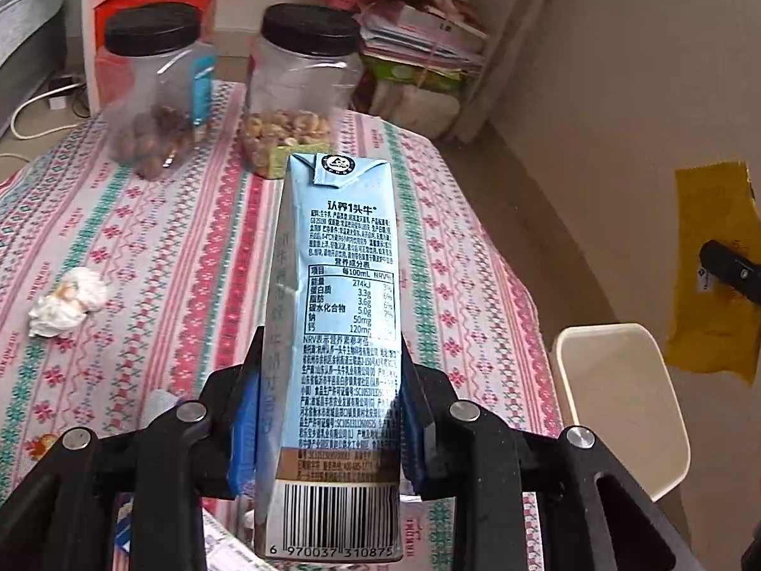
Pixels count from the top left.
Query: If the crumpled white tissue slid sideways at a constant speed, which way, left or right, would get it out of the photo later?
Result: Right.
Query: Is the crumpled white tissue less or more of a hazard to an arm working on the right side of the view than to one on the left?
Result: Less.
